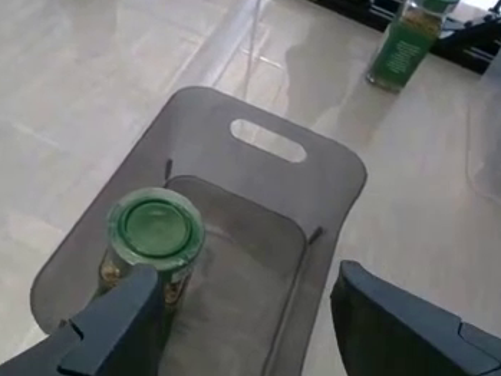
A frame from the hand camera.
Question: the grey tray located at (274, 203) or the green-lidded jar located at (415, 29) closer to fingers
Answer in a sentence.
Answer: The jaws are nearer to one of the grey tray and the green-lidded jar located at (415, 29), namely the grey tray.

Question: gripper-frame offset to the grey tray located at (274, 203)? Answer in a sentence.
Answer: Measured from the fingertips in the end effector's frame, the grey tray located at (274, 203) lies 4.5 cm to the right, 6.6 cm down and 24.7 cm forward.

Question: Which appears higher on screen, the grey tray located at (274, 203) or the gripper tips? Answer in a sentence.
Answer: In the picture, the grey tray located at (274, 203) appears higher than the gripper tips.

